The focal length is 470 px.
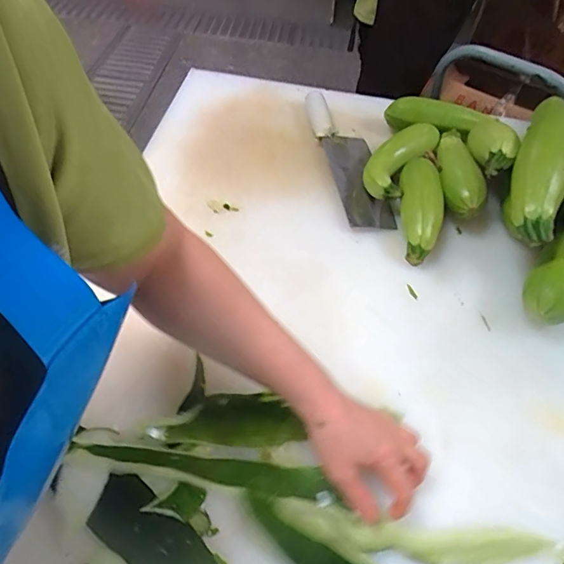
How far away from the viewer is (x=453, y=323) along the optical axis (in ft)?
1.818

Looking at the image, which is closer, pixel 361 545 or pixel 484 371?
pixel 361 545

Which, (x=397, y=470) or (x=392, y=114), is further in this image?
(x=392, y=114)

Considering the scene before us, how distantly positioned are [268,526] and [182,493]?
8.1 centimetres

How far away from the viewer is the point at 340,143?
735mm

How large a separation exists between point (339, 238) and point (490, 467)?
1.043ft

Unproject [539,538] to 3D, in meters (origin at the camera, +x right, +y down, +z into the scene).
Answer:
(0.230, 0.229, 0.419)

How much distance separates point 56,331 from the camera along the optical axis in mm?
206

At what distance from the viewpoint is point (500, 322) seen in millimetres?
553

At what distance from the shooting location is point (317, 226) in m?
0.643

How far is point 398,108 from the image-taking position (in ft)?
2.515

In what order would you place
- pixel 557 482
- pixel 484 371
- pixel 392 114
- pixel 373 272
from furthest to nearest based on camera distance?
1. pixel 392 114
2. pixel 373 272
3. pixel 484 371
4. pixel 557 482

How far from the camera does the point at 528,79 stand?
1096 millimetres

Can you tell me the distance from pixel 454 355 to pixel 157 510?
34.7 centimetres

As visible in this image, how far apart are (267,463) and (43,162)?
0.333 m

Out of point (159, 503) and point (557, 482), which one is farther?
point (557, 482)

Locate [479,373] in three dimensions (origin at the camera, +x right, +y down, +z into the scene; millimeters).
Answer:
(219, 101, 519)

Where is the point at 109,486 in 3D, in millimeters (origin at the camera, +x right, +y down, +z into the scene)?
(-152, 180, 415)

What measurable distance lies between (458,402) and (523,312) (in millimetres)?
142

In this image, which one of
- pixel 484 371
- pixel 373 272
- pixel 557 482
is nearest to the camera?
pixel 557 482

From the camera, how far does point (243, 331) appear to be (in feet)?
1.338

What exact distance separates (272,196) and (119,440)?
0.399 meters

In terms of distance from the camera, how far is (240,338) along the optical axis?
1.343ft
